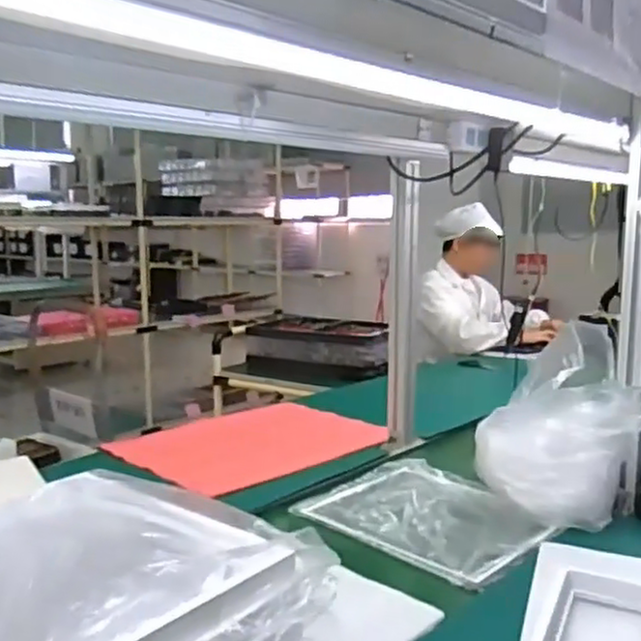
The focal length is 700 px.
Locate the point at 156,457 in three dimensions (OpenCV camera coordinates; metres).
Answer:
(-0.326, 0.272, 1.377)

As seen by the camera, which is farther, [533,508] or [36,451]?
[36,451]

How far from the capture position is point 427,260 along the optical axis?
8.069 ft

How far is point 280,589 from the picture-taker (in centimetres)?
59.3

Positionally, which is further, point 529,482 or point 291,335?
point 291,335

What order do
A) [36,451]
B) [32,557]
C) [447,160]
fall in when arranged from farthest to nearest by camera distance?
1. [36,451]
2. [447,160]
3. [32,557]

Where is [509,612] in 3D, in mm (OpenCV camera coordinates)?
(214, 331, 790)

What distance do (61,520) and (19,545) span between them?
53 millimetres

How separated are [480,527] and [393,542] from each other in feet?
0.464

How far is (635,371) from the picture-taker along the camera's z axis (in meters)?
1.050

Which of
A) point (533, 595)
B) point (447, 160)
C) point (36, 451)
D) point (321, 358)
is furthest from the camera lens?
point (36, 451)

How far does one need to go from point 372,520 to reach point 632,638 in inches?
15.79

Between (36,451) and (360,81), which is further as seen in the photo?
(36,451)

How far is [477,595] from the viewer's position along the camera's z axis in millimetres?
849

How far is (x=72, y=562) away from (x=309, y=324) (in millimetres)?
1716

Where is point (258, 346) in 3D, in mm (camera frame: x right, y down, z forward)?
(-203, 86, 2284)

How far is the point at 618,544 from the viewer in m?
0.956

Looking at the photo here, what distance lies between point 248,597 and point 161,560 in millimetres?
89

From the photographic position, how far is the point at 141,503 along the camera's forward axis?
0.719m

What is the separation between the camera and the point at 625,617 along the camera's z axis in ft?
2.542

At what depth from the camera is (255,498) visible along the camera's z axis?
3.784 feet

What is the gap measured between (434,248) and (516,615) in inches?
68.76

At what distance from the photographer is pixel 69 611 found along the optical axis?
0.526 metres
